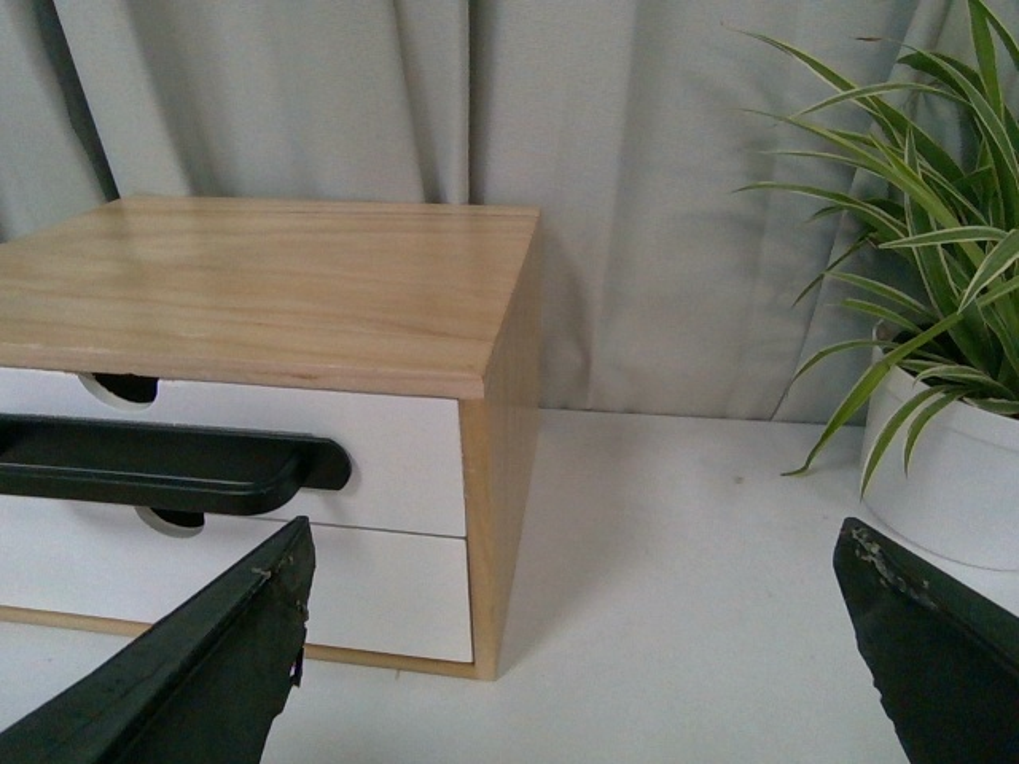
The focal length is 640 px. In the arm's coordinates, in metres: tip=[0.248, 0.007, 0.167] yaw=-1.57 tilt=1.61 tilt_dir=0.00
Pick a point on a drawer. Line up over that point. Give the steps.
Drawer: at (400, 438)
Spot straight below the gripper: below the picture
Error right in the picture ≈ -0.058 m
Error up in the picture ≈ 0.159 m
Picture right, in the arm's axes = (cos(yaw), sin(yaw)) = (cos(-1.57), sin(-1.57)) = (0.001, -1.000)
Picture up, in the arm's axes = (-sin(yaw), cos(yaw)) = (1.000, 0.001)
Move = error right * picture right + error up * picture up = -0.058 * (0.001, -1.000) + 0.159 * (1.000, 0.001) = (0.159, 0.058) m
New position = tip + move = (0.248, 0.007) + (0.159, 0.058) = (0.407, 0.065) m
Distance to move = sqrt(0.159^2 + 0.058^2) = 0.169 m
Lined up to begin with (within 0.02 m)? 0.169 >= 0.02, so no
